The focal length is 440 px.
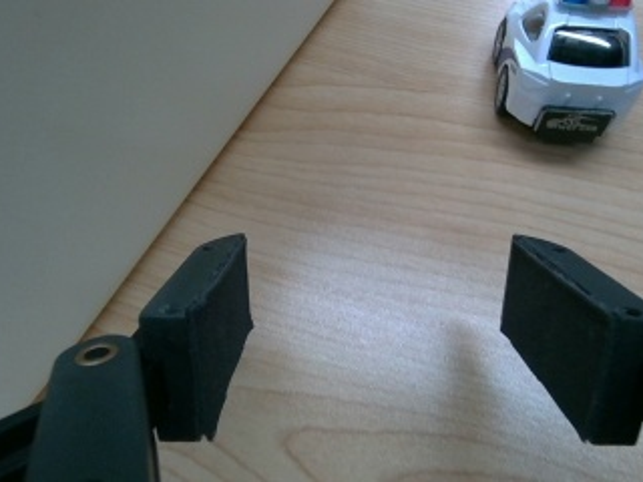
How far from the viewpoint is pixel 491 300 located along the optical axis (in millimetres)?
127

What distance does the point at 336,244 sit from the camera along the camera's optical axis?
14.0 cm

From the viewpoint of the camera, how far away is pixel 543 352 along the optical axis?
8.1cm

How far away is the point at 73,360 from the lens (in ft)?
0.21

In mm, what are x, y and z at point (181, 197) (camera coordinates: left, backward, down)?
(46, -146, -14)

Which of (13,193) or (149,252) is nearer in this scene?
(13,193)

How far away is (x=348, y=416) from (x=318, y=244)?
53 millimetres

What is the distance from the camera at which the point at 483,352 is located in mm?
120

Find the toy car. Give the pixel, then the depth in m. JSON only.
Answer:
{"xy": [569, 65], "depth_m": 0.133}

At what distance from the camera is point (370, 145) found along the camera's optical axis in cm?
15.8

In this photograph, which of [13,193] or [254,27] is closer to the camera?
[13,193]

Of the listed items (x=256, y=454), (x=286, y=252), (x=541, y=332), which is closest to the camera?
(x=541, y=332)

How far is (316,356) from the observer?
0.12 m

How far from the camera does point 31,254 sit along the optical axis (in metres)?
0.10

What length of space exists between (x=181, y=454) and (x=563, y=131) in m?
0.15

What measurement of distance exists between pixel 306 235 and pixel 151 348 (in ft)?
0.26

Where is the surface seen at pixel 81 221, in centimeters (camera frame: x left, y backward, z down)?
(6.1, -11.3, -0.5)

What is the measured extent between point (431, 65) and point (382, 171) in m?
0.06
